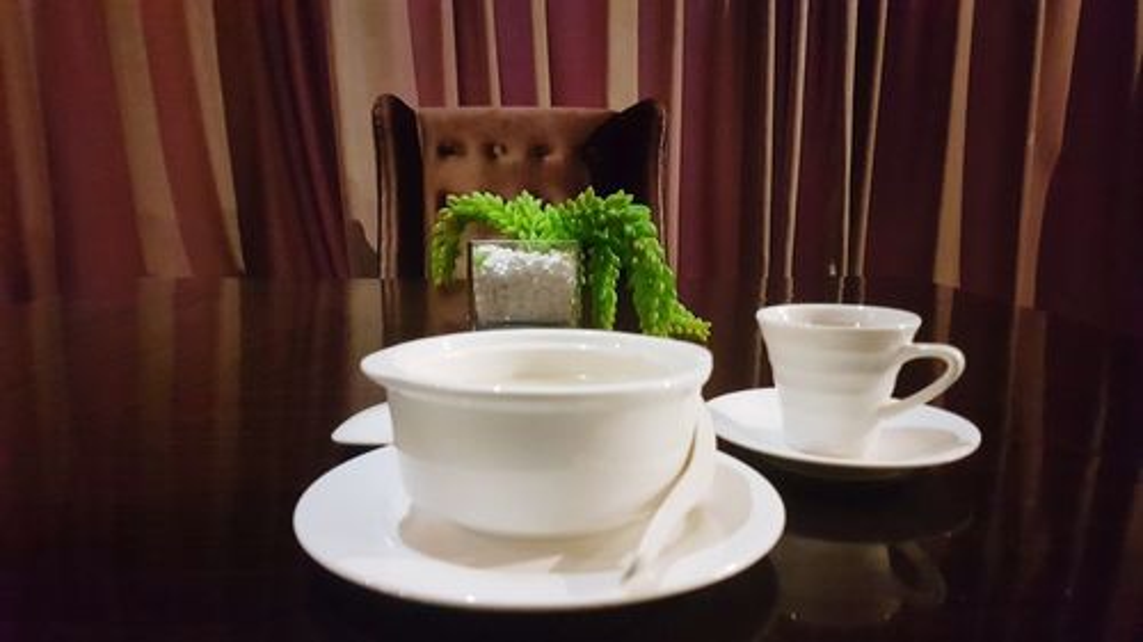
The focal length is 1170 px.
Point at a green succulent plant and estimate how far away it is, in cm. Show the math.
Position in the image: (600, 245)
Endpoints: (446, 202), (709, 323)
Size in the image = sqrt((709 - 446)^2 + (323 - 202)^2) = 289 px
Actual size: about 17.2 cm
Distance = focal length * actual size / size in the image = 1170 * 17.2 / 289 = 69.6 cm
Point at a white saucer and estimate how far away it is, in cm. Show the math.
Position in the image: (522, 567)
Endpoints: (298, 540), (769, 549)
Size in the image = sqrt((769 - 298)^2 + (549 - 540)^2) = 471 px
Actual size: about 15.6 cm
Distance = focal length * actual size / size in the image = 1170 * 15.6 / 471 = 38.8 cm
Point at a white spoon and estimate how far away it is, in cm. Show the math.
Position in the image: (677, 499)
Endpoints: (627, 583), (709, 412)
Size in the image = sqrt((709 - 627)^2 + (583 - 412)^2) = 190 px
Actual size: about 6.4 cm
Distance = focal length * actual size / size in the image = 1170 * 6.4 / 190 = 39.4 cm
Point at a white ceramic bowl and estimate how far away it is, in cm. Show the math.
Position in the image: (540, 426)
Endpoints: (394, 426), (696, 416)
Size in the image = sqrt((696 - 394)^2 + (426 - 416)^2) = 302 px
Actual size: about 10.0 cm
Distance = focal length * actual size / size in the image = 1170 * 10.0 / 302 = 38.7 cm
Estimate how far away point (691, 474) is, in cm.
40.6
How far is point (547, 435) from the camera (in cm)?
37.9
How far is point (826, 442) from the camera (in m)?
0.504
